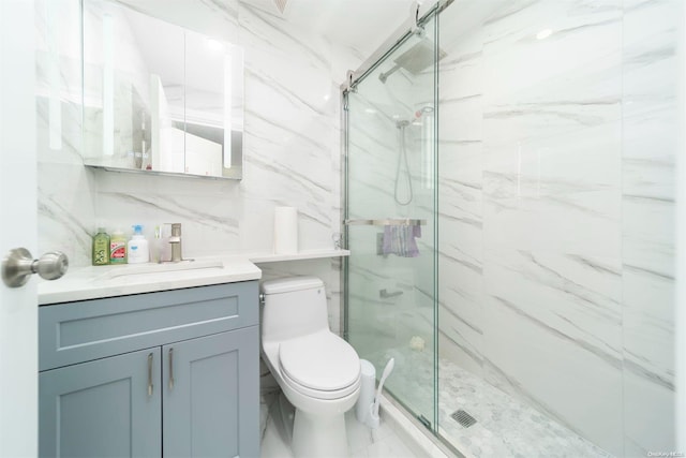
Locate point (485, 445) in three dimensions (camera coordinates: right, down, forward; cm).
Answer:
(64, 97, 116)

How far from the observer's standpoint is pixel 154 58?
1241 mm

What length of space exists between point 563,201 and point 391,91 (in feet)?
3.40

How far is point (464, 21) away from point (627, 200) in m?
1.36

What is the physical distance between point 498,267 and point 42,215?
7.00ft

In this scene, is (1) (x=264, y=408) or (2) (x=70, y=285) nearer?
(2) (x=70, y=285)

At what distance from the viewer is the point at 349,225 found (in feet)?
5.67

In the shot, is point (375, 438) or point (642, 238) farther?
point (375, 438)

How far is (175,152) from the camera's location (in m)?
1.27

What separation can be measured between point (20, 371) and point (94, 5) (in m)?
1.51

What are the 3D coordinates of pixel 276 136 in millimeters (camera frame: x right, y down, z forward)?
(-409, -562, 1576)

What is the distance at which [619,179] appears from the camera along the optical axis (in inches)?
43.7

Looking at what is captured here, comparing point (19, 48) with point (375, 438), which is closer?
point (19, 48)

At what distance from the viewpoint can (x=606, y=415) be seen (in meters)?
1.15

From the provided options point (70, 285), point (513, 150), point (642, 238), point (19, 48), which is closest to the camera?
point (19, 48)

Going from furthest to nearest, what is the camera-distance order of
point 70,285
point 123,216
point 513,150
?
point 513,150
point 123,216
point 70,285

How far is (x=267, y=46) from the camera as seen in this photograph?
155cm

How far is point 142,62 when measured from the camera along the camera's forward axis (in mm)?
1210

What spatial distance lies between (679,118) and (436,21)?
3.00ft

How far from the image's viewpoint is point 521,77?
1457 mm

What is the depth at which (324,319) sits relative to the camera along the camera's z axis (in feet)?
4.83

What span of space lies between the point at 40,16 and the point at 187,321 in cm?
115

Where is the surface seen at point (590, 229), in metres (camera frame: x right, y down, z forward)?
(1.15, 0.00, 1.21)
